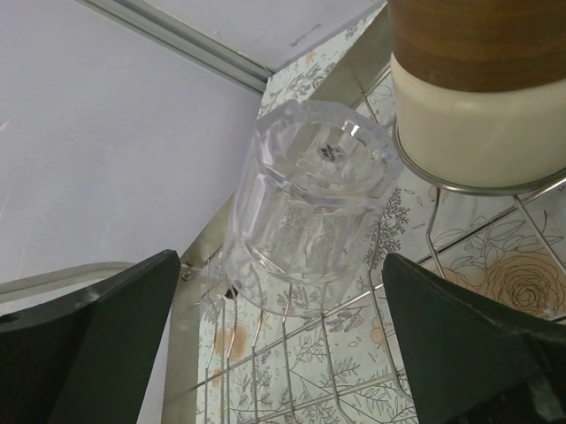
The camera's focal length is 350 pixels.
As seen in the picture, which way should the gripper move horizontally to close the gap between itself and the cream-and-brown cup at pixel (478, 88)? right
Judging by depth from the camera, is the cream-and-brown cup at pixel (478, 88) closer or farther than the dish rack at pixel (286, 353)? closer
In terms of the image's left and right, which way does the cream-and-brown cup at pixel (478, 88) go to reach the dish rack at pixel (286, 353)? left
